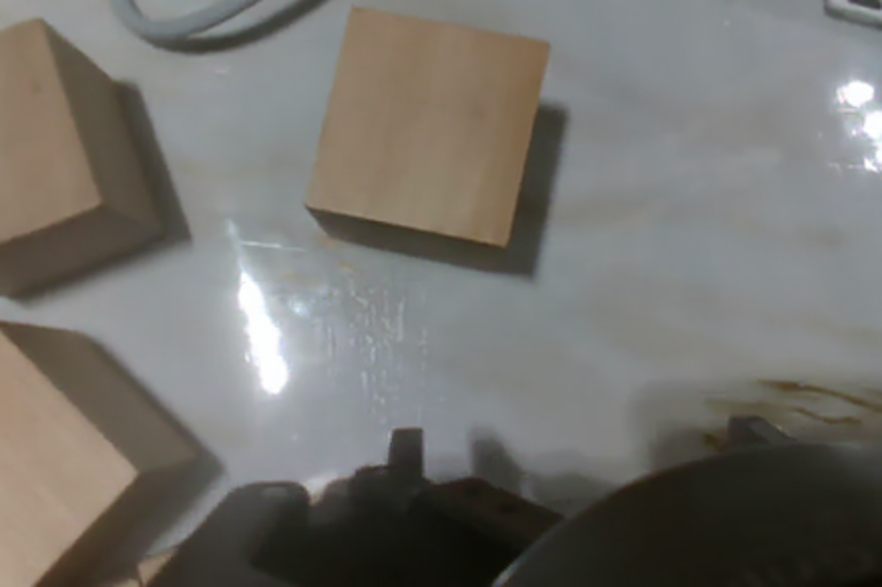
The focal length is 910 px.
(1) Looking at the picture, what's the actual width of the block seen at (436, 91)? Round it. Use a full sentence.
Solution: The block seen at (436, 91) has a width of 6 cm.
